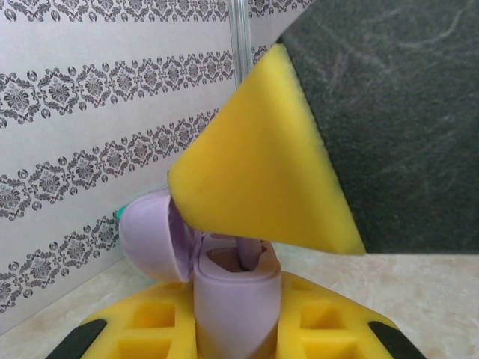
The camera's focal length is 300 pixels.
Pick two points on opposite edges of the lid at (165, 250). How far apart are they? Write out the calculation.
True size ≈ 2.3 cm
Endpoints: (131, 202), (187, 280)
Size in the image = √((187 − 131)² + (280 − 202)²) = 96 px
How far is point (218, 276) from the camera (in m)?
0.065
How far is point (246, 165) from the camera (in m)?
0.052
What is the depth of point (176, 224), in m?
0.070
